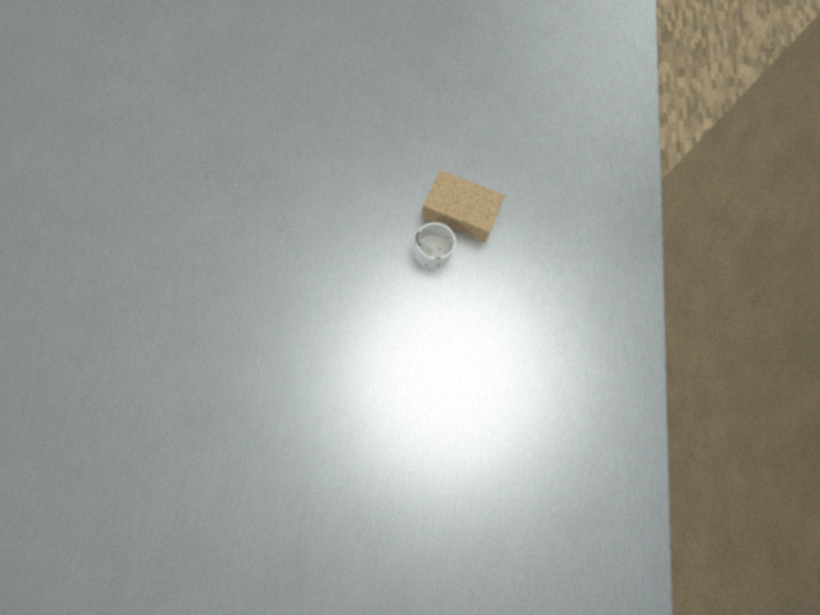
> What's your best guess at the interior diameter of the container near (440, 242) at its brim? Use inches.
1.2 inches
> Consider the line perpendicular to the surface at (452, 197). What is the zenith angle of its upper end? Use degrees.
0 deg
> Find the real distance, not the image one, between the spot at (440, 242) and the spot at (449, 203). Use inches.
1.4 inches
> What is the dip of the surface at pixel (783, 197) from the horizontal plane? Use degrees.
90 deg
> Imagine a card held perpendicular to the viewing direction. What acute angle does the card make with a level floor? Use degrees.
19 deg
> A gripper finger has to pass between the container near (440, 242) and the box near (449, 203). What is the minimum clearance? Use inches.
0.4 inches
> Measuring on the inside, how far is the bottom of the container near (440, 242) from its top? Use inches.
0.7 inches
